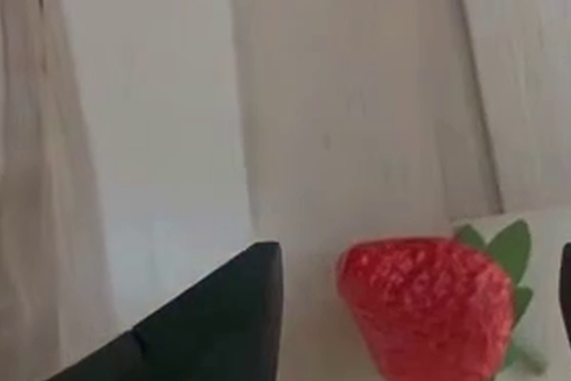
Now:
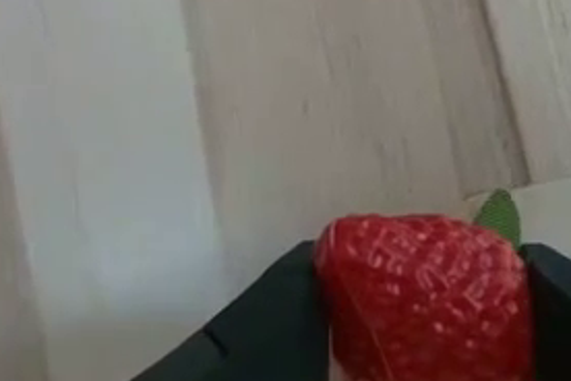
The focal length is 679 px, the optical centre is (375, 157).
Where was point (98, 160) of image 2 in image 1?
[164, 173]
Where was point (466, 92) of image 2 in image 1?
[456, 135]
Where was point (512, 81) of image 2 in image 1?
[492, 129]
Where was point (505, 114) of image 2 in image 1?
[486, 155]
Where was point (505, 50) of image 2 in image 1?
[489, 104]
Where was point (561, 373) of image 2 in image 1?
on the gripper
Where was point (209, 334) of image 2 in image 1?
on the gripper
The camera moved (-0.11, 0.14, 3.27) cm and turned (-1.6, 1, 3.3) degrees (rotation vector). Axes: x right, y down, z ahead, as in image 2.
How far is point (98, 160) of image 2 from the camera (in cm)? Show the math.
Match in image 1: (164, 173)
Lens distortion: small
Corrected for the turn = (164, 173) rotated by (1.6, -1, -3.3) degrees = (152, 167)
Shift in x = 152 − 98 = 54 px
Pixels from centre = 152 − 375 = -223 px
Depth = (focal length × move right − pixels from centre × move ahead) ÷ shift = (679 × (-0.11) − (-223) × 3.27) ÷ 54 = (-74.69 − (-729.21)) ÷ 54 = 654.52 ÷ 54 = 12.1 cm
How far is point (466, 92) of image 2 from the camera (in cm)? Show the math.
Match in image 1: (456, 135)
Lens distortion: small
Corrected for the turn = (456, 135) rotated by (1.6, -1, -3.3) degrees = (442, 112)
Shift in x = 442 − 466 = -24 px
Pixels from centre = 442 − 375 = 67 px
Depth = (focal length × move right − pixels from centre × move ahead) ÷ shift = (679 × (-0.11) − 67 × 3.27) ÷ (-24) = (-74.69 − 219.09) ÷ (-24) = -293.78 ÷ (-24) = 12.2 cm
